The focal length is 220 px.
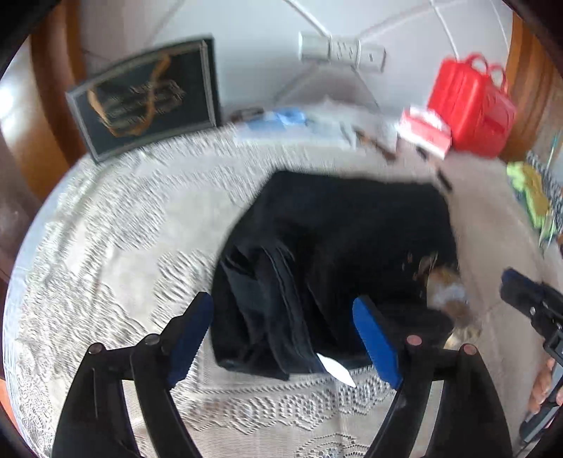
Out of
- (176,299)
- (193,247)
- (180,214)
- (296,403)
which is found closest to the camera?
(296,403)

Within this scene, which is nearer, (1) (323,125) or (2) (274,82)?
(1) (323,125)

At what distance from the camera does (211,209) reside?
0.788 ft

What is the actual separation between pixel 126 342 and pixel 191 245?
4.86 inches

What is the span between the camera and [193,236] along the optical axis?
0.218 m

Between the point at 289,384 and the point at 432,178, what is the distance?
0.373 meters

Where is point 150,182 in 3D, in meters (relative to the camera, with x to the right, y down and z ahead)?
(-0.189, -0.081, 0.269)

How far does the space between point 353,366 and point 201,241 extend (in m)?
0.182

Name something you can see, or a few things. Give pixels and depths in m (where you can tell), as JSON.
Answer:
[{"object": "black garment", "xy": [337, 246]}, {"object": "lace tablecloth", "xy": [116, 246]}, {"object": "white tag", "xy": [334, 368], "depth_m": 0.124}]

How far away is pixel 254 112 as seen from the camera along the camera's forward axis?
1.233 feet

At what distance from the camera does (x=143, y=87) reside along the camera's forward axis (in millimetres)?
232

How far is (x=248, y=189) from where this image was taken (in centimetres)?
26.0

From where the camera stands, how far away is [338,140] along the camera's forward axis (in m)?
0.335

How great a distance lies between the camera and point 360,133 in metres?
0.341

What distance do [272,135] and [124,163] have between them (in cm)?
27.3

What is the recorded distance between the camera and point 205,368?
0.145 metres

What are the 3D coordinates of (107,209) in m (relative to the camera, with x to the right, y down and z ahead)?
(-0.250, -0.041, 0.239)

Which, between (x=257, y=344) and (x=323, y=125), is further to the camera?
(x=323, y=125)
